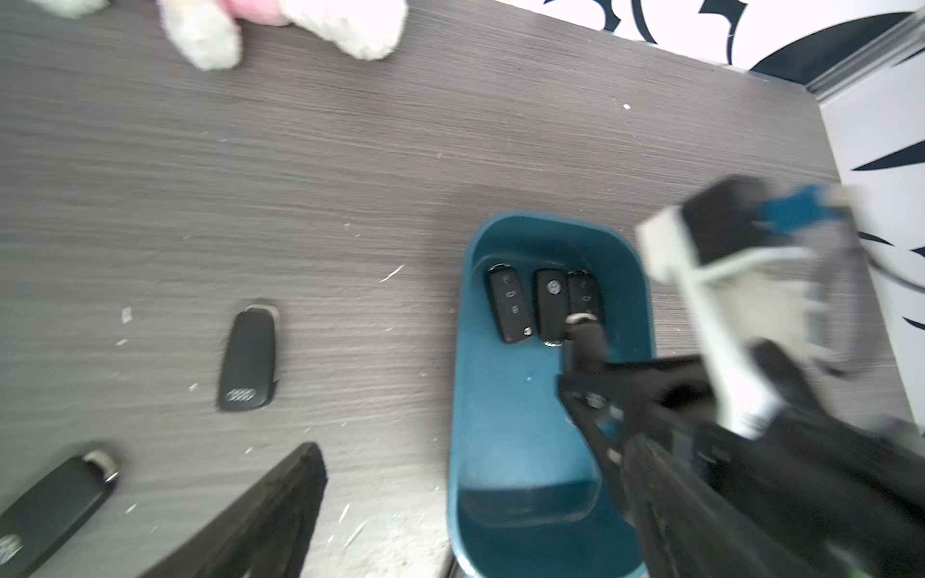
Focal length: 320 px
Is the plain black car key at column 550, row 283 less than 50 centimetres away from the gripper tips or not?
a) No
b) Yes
b) Yes
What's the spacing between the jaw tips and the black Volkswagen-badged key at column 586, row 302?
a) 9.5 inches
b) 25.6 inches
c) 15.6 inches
a) 9.5 inches
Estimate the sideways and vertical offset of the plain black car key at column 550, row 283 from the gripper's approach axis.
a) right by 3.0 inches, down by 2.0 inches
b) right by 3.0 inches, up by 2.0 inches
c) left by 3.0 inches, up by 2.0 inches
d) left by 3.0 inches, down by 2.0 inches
a) right by 3.0 inches, down by 2.0 inches
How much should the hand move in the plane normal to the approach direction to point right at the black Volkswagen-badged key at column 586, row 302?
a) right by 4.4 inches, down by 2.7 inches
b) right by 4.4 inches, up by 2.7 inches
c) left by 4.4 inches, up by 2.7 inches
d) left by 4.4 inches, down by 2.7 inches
a) right by 4.4 inches, down by 2.7 inches
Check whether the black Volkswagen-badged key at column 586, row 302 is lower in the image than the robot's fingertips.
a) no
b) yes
a) no
